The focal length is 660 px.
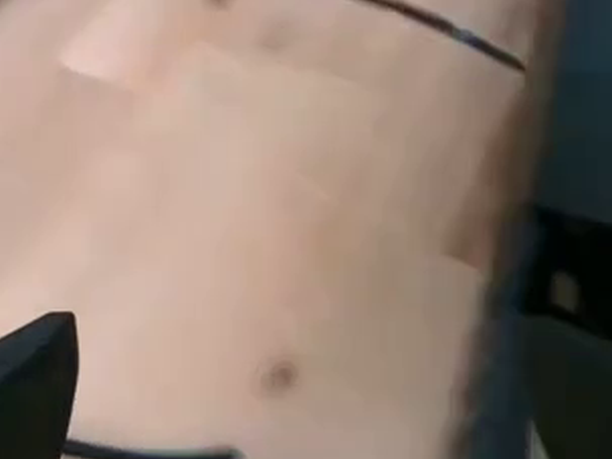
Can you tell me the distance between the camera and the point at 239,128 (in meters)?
0.24

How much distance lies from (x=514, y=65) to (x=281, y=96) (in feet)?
0.30

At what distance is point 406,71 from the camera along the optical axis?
0.26 m

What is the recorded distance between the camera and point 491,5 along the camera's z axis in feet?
0.91

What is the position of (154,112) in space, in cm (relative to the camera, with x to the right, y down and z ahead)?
(-5.7, -4.4, 24.2)

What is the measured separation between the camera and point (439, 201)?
225 mm

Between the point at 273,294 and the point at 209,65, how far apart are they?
102mm

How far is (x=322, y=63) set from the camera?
0.26m

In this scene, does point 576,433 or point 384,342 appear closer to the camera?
point 576,433

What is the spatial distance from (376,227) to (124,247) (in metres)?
0.08

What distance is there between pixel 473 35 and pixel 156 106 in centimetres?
12.9

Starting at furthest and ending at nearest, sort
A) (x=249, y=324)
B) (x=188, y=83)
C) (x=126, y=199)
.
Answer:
(x=188, y=83) > (x=126, y=199) > (x=249, y=324)

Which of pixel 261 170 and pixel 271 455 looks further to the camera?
pixel 261 170

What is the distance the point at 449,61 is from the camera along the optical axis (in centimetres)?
26.0

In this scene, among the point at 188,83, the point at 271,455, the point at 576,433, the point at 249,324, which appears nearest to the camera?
the point at 576,433

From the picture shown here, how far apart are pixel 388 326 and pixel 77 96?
0.476ft

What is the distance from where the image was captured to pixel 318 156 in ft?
0.77

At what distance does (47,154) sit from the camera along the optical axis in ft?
0.75

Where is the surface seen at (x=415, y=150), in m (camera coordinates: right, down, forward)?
(0.038, -0.028, 0.236)

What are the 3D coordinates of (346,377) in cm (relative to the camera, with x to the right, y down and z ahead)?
(1.1, 4.3, 19.1)

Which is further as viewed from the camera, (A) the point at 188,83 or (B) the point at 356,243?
(A) the point at 188,83

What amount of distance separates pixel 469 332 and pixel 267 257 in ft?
0.21

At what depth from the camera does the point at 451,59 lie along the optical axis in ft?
0.85
